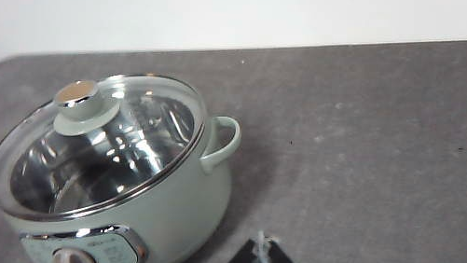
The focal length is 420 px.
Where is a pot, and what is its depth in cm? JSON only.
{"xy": [150, 211], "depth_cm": 39.6}
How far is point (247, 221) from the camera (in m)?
0.510
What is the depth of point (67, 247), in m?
0.387
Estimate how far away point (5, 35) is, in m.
0.984
